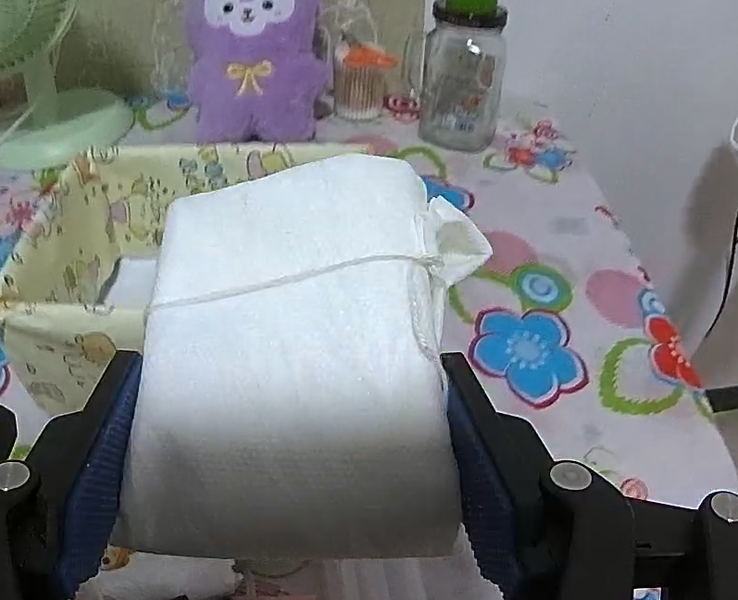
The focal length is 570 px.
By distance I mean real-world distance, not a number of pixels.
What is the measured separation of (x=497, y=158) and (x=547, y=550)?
20.14 inches

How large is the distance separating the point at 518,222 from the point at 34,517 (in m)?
0.445

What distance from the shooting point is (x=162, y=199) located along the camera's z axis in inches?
14.04

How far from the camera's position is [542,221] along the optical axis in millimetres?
469

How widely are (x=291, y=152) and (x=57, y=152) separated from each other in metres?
0.310

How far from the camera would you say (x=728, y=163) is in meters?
0.721

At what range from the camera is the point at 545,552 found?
0.234ft

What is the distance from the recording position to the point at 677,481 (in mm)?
289

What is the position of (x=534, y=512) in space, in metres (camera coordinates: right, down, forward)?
(0.024, 0.031, 0.076)

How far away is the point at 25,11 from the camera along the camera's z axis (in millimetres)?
365

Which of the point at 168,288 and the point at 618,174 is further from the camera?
the point at 618,174

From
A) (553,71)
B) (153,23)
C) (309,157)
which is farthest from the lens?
(553,71)

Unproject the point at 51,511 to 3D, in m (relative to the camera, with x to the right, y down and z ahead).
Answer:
(-0.043, 0.032, 0.068)

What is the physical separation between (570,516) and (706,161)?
83.0 cm

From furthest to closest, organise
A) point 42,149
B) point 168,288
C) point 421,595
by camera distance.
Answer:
point 42,149 → point 421,595 → point 168,288

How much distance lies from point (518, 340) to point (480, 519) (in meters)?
0.294

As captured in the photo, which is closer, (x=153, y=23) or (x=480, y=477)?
(x=480, y=477)

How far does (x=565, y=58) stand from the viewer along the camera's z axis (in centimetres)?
62.2

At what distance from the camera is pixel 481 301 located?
0.395 m

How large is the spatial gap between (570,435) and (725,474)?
0.110 m

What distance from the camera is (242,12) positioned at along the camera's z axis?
0.489 meters

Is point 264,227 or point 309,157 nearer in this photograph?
point 264,227

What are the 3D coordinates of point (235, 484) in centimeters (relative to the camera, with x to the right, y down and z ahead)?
(-2.3, 3.4, 9.8)
